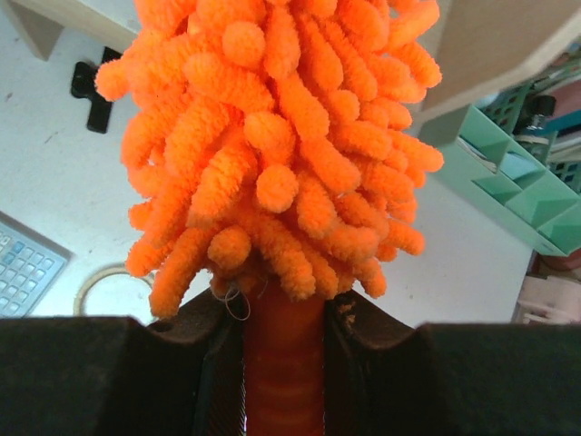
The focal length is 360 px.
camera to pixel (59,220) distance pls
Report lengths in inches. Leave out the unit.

15.4

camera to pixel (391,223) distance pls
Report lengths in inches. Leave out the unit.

4.2

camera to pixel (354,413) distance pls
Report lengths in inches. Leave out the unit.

2.5

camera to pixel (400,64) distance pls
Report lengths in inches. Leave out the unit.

3.7

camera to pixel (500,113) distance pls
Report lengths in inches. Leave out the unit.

20.9

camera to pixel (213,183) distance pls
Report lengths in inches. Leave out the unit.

3.1

